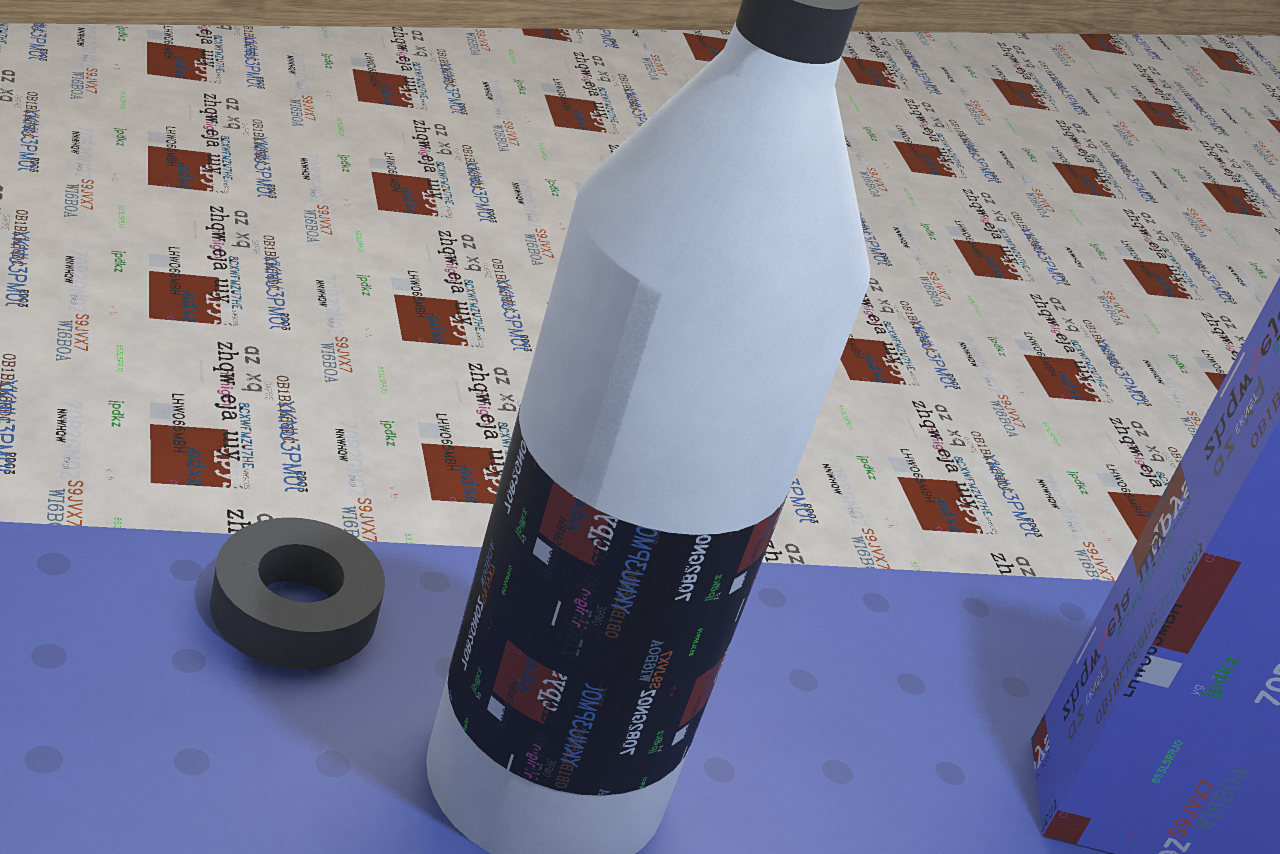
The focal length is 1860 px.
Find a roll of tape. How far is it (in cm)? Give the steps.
Position in the image: (290, 621)
Edge pixels: (214, 578), (379, 608)
Span in the image = √((379 - 214)² + (608 - 578)²) = 168 px
Actual span ≈ 6.1 cm
Depth = focal length · actual span / span in the image = 1860 · 6.1 / 168 = 67.5 cm
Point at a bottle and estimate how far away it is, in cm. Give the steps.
Position in the image: (655, 444)
Edge pixels: (525, 386), (800, 460)
Span in the image = √((800 - 525)² + (460 - 386)²) = 285 px
Actual span ≈ 8.5 cm
Depth = focal length · actual span / span in the image = 1860 · 8.5 / 285 = 55.5 cm
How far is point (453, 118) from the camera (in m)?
2.970
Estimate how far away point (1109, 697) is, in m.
0.678
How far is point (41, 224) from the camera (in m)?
2.449
